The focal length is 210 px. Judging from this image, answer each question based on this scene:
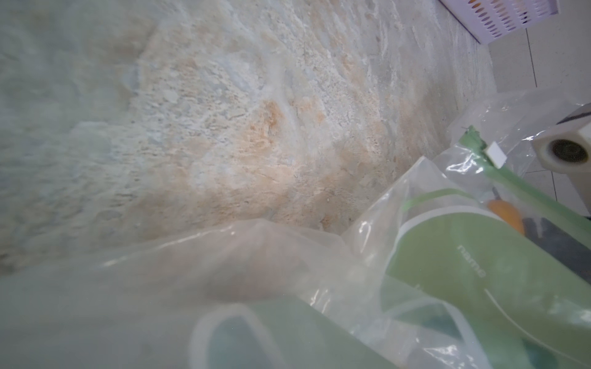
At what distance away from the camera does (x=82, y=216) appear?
6.3 centimetres

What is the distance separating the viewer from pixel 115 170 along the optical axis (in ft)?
0.22

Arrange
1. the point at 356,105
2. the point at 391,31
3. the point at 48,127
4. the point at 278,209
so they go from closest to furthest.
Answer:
1. the point at 48,127
2. the point at 278,209
3. the point at 356,105
4. the point at 391,31

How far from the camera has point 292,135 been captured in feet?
0.37

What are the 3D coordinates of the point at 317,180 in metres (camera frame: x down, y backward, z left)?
(-0.006, -0.120, -0.017)

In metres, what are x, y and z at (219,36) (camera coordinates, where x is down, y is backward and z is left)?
(-0.065, -0.091, 0.030)

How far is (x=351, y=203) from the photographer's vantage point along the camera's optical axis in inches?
5.36

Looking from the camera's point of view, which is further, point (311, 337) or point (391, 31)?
point (391, 31)

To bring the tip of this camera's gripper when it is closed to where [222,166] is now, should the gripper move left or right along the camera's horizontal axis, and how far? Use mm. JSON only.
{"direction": "left", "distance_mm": 28}

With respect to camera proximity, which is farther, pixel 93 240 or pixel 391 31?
pixel 391 31

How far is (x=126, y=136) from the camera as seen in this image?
7.0 centimetres

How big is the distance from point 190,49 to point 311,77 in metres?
0.07

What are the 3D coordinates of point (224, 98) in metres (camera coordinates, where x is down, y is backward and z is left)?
(-0.039, -0.091, 0.028)

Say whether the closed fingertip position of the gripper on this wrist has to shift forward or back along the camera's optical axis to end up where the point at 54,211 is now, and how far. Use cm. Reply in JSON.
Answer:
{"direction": "back", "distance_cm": 3.6}

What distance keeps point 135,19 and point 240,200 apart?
7.3 cm

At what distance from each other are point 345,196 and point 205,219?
87 millimetres

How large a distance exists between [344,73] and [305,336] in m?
0.14

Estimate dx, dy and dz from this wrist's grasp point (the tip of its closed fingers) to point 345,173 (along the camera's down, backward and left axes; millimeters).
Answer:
(-62, -39, -37)

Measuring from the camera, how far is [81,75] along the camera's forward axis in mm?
65

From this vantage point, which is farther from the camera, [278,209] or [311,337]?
[278,209]

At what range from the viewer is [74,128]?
6.3 centimetres

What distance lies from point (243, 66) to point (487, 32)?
1.373ft

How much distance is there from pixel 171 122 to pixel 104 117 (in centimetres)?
1.9

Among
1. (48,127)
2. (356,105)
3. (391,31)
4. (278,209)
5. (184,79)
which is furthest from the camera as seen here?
(391,31)

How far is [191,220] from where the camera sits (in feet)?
0.26

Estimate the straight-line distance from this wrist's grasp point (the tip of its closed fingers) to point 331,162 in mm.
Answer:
80

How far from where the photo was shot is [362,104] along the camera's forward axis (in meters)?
0.15
